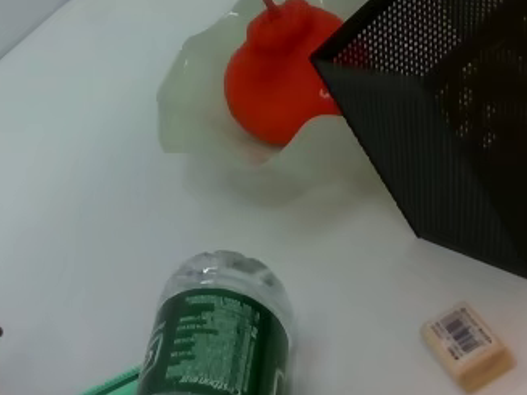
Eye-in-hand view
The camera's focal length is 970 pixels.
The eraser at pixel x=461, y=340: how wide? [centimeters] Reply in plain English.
A grasp on the eraser at pixel x=461, y=340 requires a jaw opening of about 3.1 centimeters.
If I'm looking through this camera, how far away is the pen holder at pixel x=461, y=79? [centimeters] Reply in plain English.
The z-distance from the camera to the pen holder at pixel x=461, y=79 is 36.6 centimeters.
